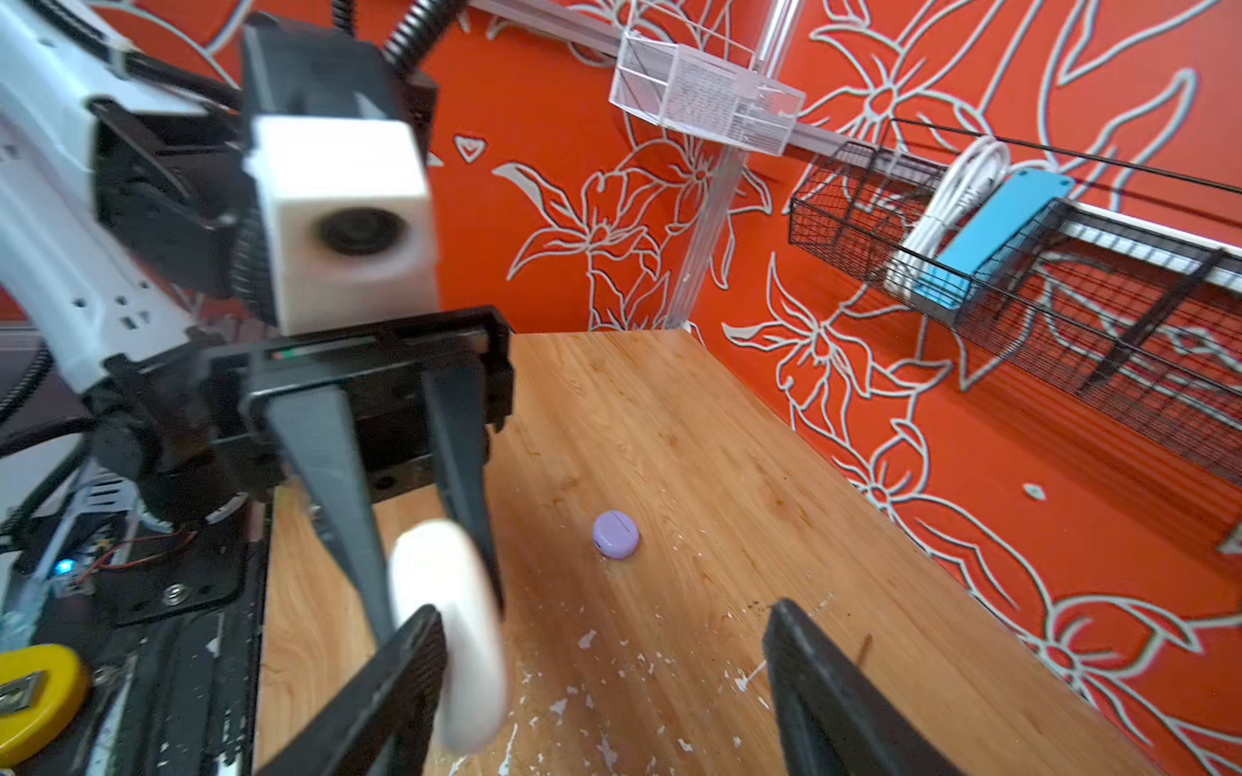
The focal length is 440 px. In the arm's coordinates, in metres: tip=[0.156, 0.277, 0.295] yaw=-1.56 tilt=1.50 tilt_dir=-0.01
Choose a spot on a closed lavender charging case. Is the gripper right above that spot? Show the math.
Closed lavender charging case: at (616, 535)
Spot straight below the gripper: below the picture
Error right in the picture ≈ 0.077 m
Error up in the picture ≈ 0.251 m
Picture right, in the arm's axes = (cos(yaw), sin(yaw)) = (cos(-1.56), sin(-1.56)) = (0.011, -1.000)
Picture up, in the arm's axes = (-sin(yaw), cos(yaw)) = (1.000, 0.011)
Move = error right * picture right + error up * picture up = 0.077 * (0.011, -1.000) + 0.251 * (1.000, 0.011) = (0.252, -0.074) m
New position = tip + move = (0.156, 0.277) + (0.252, -0.074) = (0.408, 0.203) m
Distance to move = sqrt(0.252^2 + (-0.074)^2) = 0.263 m
Lined up (within 0.02 m)? 0.263 >= 0.02, so no
